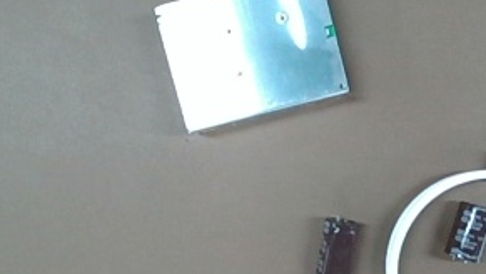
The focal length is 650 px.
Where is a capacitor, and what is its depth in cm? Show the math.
Position in the image: (471, 231)
Edge pixels: (461, 261), (477, 204)
Size in pixels = √((477 − 461)² + (261 − 204)²) = 59 px
Real size ≈ 4.8 cm
Depth = focal length × real size ÷ size in pixels = 650 × 4.8 ÷ 59 = 52.9 cm
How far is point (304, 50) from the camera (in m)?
0.50
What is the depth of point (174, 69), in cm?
49.7
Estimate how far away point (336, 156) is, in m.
0.55
